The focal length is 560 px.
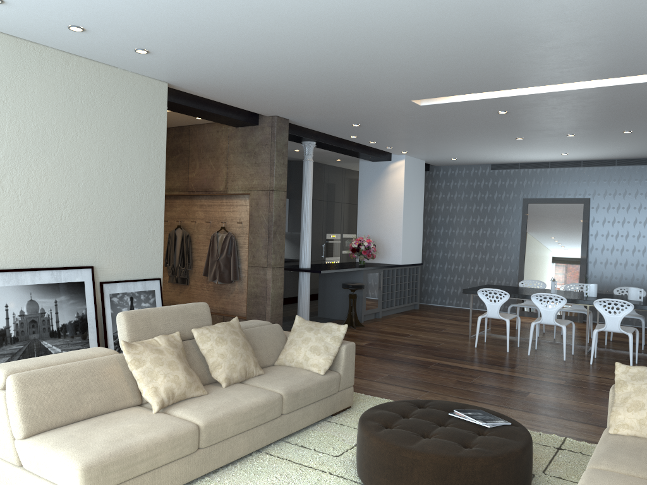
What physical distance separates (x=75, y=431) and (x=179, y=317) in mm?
1164

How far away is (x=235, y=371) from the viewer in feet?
13.4

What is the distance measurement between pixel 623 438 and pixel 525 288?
562 cm

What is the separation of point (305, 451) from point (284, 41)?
3.06 meters

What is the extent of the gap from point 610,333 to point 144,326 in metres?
8.02

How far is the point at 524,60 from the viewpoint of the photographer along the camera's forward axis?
15.3 feet

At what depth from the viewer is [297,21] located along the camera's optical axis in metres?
3.95

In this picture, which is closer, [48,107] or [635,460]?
[635,460]

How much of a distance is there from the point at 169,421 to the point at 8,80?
3062 mm

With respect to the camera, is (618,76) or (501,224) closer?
(618,76)

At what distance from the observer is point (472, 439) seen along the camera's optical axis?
3.23m

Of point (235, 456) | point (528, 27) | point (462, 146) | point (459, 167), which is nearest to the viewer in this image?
point (235, 456)

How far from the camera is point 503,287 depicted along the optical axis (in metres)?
8.86

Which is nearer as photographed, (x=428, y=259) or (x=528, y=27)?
(x=528, y=27)

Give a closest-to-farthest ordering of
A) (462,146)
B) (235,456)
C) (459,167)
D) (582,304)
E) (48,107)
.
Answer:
(235,456), (48,107), (582,304), (462,146), (459,167)

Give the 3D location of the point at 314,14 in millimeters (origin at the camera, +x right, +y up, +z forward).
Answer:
(-62, 1553, 3821)

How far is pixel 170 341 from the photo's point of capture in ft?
12.5

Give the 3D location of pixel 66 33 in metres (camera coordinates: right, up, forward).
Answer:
(-2.00, 1.63, 4.35)

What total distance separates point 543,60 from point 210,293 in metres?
5.34

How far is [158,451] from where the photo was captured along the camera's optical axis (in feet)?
9.90

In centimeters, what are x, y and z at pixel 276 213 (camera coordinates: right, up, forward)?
(-61, 38, 732)

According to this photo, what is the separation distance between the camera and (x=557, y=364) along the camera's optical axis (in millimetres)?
6810

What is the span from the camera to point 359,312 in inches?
372
